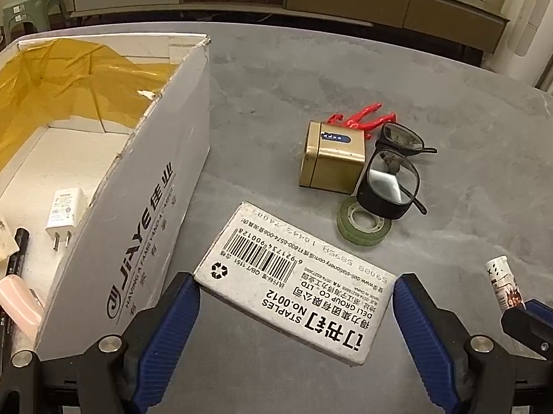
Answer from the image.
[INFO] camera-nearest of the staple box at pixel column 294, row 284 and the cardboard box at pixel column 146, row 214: the staple box
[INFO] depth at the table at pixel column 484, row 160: 37 centimeters
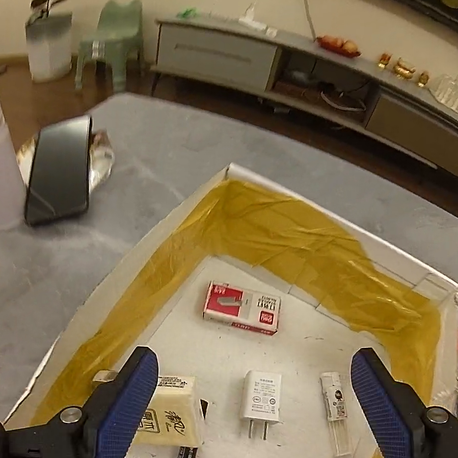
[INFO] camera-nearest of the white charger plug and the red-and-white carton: the white charger plug
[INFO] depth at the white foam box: 21 centimeters
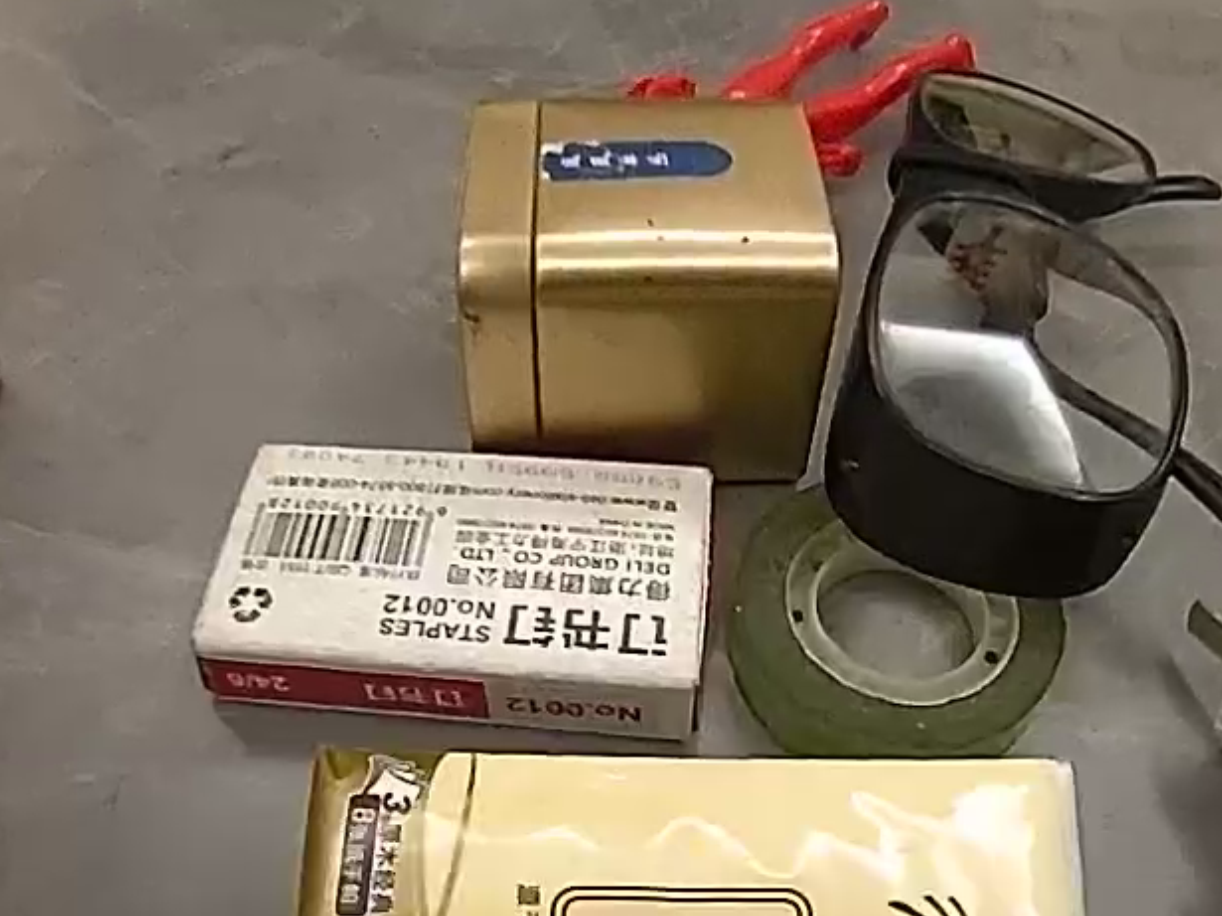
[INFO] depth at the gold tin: 15 centimeters
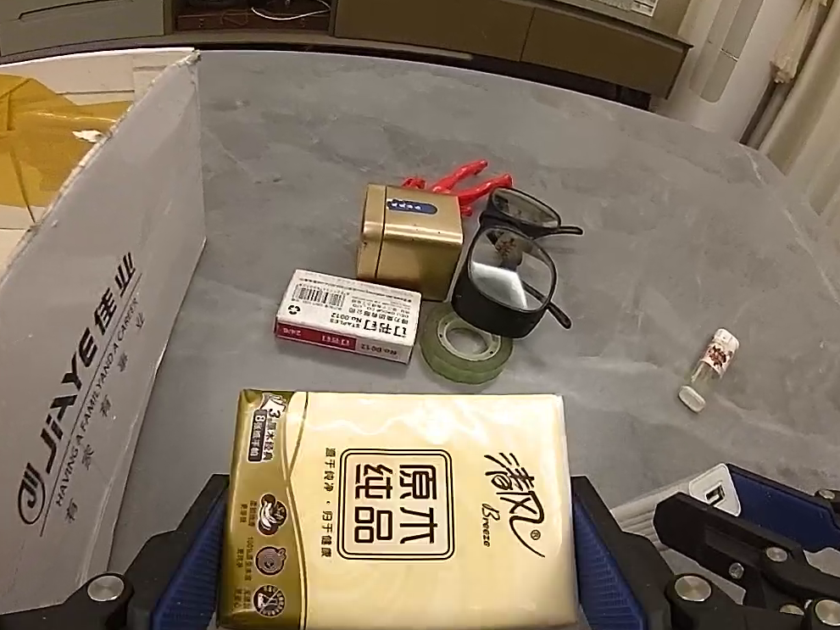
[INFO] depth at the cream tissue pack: 10 centimeters
